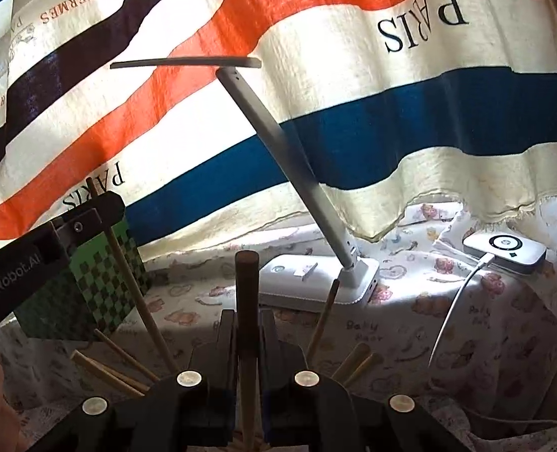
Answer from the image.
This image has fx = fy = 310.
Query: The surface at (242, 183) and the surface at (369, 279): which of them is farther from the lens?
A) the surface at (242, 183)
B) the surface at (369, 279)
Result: A) the surface at (242, 183)
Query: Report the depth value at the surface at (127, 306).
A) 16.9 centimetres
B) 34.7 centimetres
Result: B) 34.7 centimetres
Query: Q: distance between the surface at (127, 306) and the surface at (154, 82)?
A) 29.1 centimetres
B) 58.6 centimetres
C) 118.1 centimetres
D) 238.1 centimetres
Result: A) 29.1 centimetres
